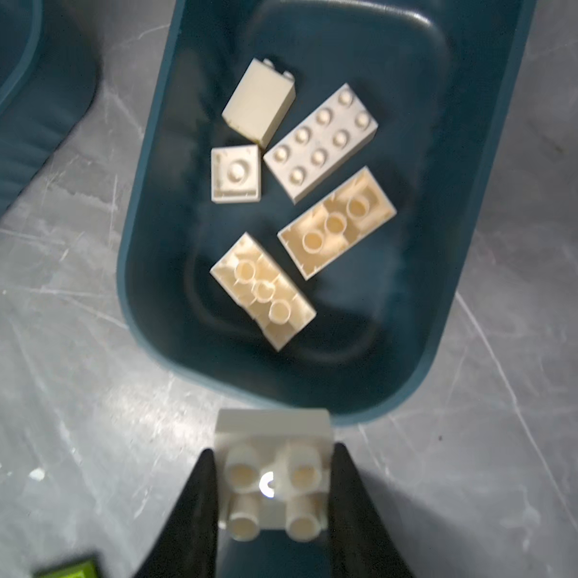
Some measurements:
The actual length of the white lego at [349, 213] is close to 6.4 cm.
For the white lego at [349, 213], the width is 3.2 cm.
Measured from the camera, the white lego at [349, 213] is 19.2 cm away.
